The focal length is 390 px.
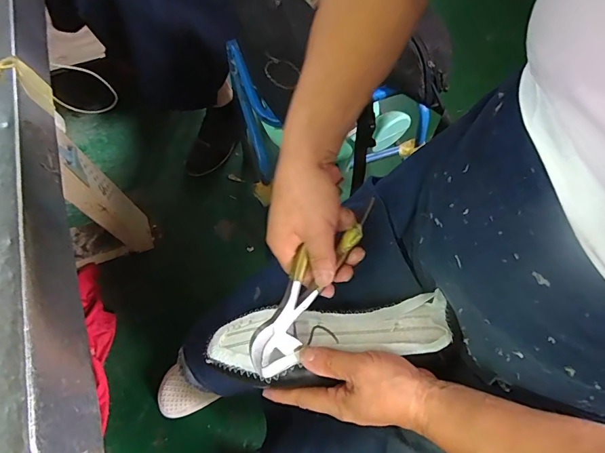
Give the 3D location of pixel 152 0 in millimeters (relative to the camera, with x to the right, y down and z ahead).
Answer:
(-280, -421, 730)

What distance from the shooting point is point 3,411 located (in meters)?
0.264

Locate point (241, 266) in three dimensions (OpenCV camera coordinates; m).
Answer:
(-0.162, 0.105, 1.034)

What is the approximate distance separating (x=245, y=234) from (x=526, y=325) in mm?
839

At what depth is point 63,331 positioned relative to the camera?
0.983ft

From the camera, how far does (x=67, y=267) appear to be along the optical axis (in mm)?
325

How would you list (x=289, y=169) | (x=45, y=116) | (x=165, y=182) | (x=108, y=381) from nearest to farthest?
(x=289, y=169) → (x=45, y=116) → (x=108, y=381) → (x=165, y=182)

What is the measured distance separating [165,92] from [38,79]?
0.487m

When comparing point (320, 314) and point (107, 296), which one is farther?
point (107, 296)

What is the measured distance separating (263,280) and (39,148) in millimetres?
701

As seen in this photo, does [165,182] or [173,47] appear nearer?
[173,47]

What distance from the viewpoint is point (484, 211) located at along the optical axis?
0.296 meters

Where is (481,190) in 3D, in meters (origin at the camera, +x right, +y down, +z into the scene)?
(0.137, -0.027, 0.302)

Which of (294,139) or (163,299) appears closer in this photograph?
(294,139)

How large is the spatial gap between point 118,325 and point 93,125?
0.660m

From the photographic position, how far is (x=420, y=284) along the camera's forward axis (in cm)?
40.9

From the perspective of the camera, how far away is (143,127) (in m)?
1.180

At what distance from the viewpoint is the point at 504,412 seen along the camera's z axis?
303 mm

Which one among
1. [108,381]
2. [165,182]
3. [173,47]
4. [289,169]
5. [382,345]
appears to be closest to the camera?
[289,169]

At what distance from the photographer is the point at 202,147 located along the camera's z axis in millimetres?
1123

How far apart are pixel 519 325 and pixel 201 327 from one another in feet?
2.720

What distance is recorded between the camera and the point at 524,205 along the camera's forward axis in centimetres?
26.6

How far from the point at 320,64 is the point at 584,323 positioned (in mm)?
277
